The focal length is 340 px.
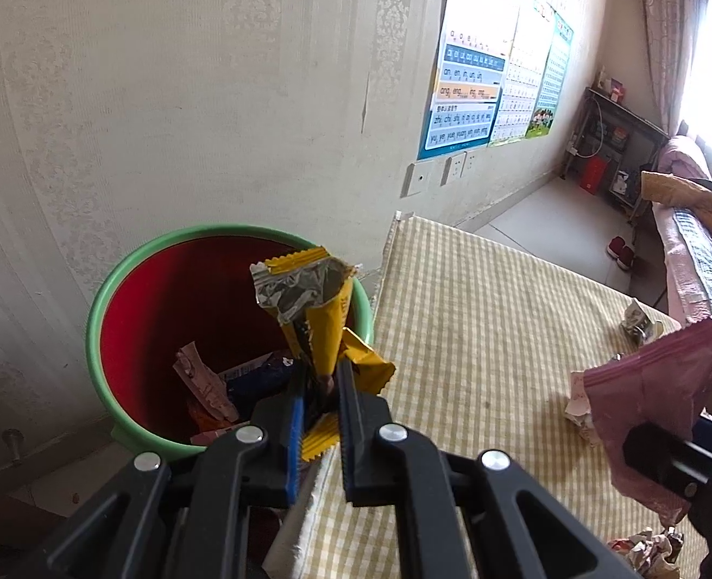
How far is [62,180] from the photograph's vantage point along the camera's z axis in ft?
0.83

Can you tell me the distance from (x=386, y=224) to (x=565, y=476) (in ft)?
2.25

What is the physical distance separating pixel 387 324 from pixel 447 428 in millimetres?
110

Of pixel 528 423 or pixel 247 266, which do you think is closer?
pixel 528 423

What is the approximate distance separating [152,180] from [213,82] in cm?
14.6

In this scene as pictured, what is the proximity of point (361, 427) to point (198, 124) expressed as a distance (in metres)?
0.41

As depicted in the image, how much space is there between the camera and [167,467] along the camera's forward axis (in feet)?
0.20

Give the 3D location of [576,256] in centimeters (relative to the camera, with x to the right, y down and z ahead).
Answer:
(103.8, -14.6, 131.4)

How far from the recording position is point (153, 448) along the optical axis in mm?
172

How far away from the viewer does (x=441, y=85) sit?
62.3cm

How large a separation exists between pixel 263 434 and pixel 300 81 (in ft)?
1.55

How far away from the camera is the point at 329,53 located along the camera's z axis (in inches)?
15.93

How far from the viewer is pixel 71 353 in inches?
14.94

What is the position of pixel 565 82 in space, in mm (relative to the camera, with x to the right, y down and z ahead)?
(1081, -1012, 1191)

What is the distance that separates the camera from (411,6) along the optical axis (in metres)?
0.43

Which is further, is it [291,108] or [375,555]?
[291,108]

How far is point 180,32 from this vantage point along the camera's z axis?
0.825 ft

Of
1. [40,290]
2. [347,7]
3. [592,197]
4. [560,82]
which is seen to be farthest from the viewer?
[592,197]

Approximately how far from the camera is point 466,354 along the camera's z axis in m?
0.29

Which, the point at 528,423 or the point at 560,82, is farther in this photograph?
the point at 560,82

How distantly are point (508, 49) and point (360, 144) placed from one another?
0.62m

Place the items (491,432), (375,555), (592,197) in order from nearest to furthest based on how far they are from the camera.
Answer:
(375,555)
(491,432)
(592,197)

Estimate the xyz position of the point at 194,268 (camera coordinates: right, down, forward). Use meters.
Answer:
(-0.177, -0.023, 0.338)
